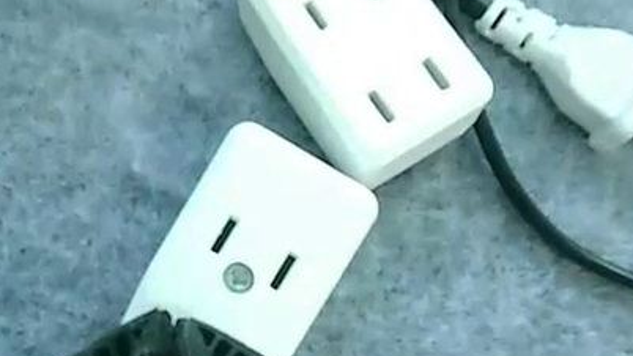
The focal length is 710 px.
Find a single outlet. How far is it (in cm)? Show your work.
Position in the image: (255, 240)
Edge pixels: (212, 325), (313, 157)
Size in the image = √((313 - 212)² + (325 - 157)²) = 196 px
Real size ≈ 3.2 cm
Depth = focal length · real size / size in the image = 710 · 3.2 / 196 = 11.6 cm
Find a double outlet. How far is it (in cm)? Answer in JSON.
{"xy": [361, 44], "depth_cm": 12.8}
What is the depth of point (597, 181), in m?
0.15
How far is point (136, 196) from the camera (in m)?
0.14
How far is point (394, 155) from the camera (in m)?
0.12
